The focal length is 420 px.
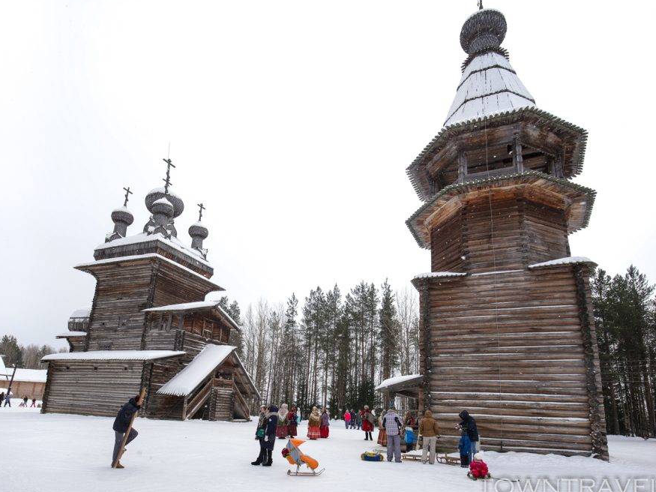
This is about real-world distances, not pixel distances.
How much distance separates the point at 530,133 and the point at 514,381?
8.86m

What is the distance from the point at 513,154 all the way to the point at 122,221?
99.7ft

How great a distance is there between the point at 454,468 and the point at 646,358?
106 feet

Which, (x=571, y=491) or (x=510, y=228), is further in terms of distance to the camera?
(x=510, y=228)

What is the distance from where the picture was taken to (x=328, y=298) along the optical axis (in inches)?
1998

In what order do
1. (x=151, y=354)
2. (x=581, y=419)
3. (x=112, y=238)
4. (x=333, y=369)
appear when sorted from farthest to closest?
1. (x=333, y=369)
2. (x=112, y=238)
3. (x=151, y=354)
4. (x=581, y=419)

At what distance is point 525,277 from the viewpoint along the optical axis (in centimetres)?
1411

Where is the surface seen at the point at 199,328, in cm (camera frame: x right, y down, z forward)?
(-832, 536, 2711)

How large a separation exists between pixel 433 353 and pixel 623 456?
359 inches

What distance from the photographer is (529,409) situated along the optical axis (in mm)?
12803

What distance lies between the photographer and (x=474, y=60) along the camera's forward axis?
65.0 ft

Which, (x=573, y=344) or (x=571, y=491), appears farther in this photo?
(x=573, y=344)

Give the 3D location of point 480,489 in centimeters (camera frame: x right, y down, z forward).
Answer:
(289, 463, 791)

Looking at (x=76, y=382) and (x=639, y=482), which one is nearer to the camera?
(x=639, y=482)

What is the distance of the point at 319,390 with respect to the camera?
4949 cm

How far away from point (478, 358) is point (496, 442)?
2547 millimetres

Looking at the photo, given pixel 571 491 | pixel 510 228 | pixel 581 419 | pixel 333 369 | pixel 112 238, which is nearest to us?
pixel 571 491

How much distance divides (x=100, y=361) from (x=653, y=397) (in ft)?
138

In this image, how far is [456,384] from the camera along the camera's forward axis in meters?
13.9

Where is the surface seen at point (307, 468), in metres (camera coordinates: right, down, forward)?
(-0.47, 5.14, 9.67)

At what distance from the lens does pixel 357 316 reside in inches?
1826

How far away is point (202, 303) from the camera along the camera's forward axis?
26.3 m

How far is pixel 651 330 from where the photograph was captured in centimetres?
3356
